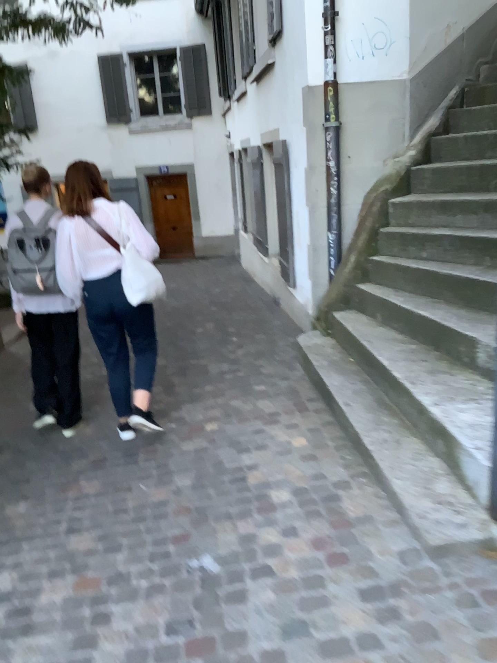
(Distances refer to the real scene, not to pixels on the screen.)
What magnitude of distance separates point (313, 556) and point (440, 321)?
1754 millimetres

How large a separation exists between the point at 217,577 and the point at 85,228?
6.47 feet

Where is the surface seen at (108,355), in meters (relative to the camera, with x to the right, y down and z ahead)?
(-0.83, 0.18, 3.34)

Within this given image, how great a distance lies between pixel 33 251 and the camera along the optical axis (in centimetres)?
334

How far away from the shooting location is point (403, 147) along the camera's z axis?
14.9 ft

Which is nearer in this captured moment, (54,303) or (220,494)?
(220,494)

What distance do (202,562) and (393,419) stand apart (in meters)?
1.30

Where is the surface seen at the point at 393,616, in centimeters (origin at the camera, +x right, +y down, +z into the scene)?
(48, 96, 183)

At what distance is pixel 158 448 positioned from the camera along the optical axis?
3361 mm

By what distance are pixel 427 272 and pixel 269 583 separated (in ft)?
8.02

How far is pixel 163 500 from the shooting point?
2750 mm

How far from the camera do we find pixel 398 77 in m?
4.42

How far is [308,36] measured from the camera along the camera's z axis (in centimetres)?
438

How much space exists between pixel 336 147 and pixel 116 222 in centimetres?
221

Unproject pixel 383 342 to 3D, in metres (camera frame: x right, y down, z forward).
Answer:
(0.87, 0.11, 3.58)

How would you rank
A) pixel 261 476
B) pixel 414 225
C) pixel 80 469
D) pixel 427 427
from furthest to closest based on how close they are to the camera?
pixel 414 225
pixel 80 469
pixel 261 476
pixel 427 427

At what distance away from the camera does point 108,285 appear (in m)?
3.18

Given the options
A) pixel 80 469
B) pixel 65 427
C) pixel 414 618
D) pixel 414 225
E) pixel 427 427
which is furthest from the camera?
pixel 414 225

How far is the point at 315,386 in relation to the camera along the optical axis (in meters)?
3.93

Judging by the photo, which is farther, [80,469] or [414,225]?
[414,225]

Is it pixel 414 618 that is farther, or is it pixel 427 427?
pixel 427 427

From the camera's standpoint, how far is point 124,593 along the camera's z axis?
2.12 metres

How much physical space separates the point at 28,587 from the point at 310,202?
3.56m
